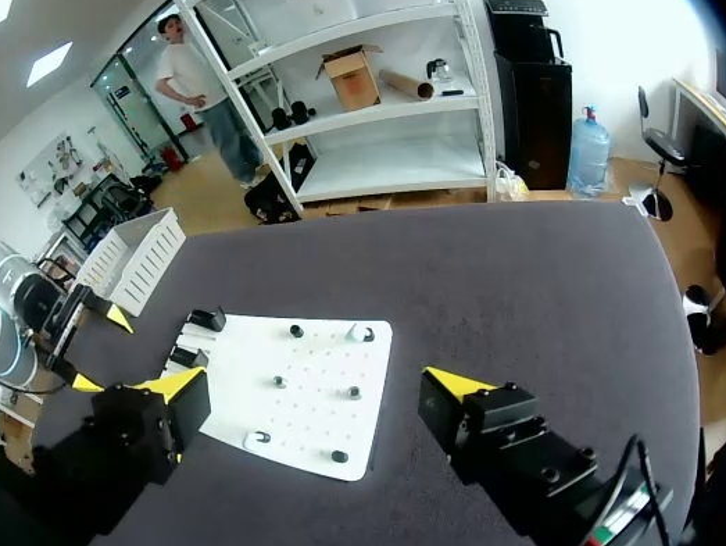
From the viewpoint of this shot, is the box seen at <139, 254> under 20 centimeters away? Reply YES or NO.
NO

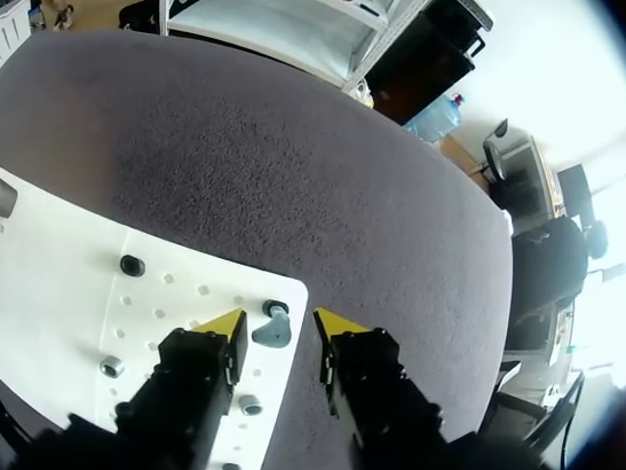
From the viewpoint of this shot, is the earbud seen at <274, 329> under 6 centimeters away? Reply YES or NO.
NO

